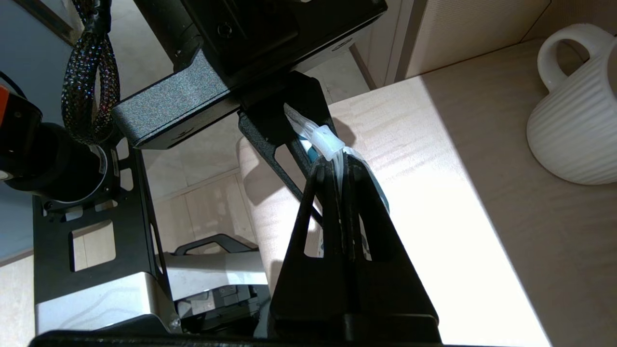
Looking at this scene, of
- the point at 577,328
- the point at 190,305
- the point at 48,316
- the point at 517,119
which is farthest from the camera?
the point at 190,305

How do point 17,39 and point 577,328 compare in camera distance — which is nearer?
point 577,328

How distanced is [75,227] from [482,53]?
0.543 meters

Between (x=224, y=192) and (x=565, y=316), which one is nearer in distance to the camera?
(x=565, y=316)

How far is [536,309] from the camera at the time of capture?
244 millimetres

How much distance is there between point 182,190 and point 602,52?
118.6 centimetres

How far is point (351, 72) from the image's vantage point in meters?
1.325

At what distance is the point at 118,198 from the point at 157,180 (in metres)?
0.839

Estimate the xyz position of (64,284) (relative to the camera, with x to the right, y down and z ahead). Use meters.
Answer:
(-0.308, 0.141, 0.386)

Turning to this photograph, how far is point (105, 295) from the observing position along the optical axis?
0.376 metres

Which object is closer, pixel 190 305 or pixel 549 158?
pixel 549 158

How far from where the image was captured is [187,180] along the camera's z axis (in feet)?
3.865

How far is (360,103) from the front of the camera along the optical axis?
0.317m

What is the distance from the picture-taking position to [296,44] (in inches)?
5.17

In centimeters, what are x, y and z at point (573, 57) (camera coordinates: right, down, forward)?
(25.5, -11.2, 29.6)

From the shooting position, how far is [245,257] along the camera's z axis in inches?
31.80

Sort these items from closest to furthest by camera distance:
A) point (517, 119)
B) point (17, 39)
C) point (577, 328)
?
1. point (577, 328)
2. point (517, 119)
3. point (17, 39)

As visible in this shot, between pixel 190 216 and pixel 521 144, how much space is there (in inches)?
42.19

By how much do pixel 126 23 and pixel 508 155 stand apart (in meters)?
1.741

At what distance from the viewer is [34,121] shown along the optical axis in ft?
1.066

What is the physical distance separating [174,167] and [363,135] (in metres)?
1.068

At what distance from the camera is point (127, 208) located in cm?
42.0

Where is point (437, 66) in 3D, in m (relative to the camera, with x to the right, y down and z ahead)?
(0.131, -0.109, 0.315)
